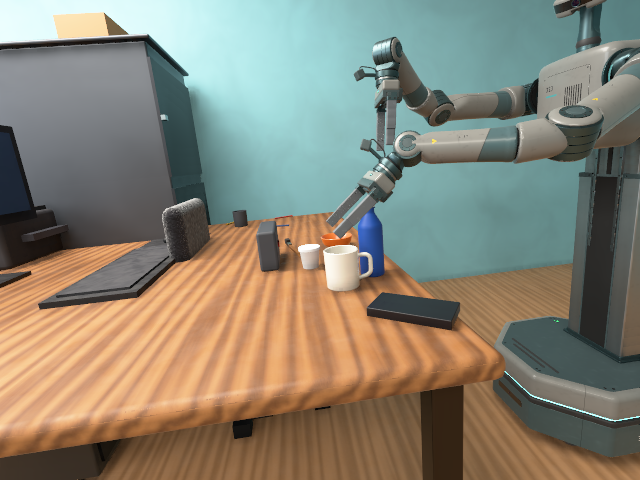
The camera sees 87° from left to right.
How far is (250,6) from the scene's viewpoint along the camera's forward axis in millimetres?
2275

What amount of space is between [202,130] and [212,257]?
1.44 m

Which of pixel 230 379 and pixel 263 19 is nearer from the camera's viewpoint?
pixel 230 379

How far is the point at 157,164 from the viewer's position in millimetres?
1723

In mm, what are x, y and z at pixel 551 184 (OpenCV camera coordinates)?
(1913, -459, 2791)

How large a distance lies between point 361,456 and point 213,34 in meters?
2.58

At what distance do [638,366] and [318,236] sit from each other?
1.27 m

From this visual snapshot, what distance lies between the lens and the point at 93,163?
1689 millimetres

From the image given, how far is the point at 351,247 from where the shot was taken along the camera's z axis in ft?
2.95

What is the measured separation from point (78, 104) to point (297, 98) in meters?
1.34

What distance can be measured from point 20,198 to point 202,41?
154.7 cm

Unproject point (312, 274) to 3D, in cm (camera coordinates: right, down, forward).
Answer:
(-2.2, 10.3, 101.1)

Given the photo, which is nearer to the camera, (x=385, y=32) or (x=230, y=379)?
(x=230, y=379)

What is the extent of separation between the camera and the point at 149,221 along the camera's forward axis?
1.78 metres

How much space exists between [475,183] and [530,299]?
0.97 meters

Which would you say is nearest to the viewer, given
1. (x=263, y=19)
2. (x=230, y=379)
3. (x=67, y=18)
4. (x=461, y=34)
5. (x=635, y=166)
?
(x=230, y=379)

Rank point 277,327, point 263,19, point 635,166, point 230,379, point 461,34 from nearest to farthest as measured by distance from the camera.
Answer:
point 230,379, point 277,327, point 635,166, point 263,19, point 461,34

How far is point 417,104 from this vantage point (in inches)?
44.67

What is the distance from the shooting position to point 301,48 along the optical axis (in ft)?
7.76

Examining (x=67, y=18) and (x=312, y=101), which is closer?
(x=67, y=18)

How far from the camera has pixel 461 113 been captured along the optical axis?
1.22 m

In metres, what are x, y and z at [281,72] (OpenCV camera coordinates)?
(-0.272, -1.182, 2.383)

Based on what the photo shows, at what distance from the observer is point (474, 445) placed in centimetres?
124.4
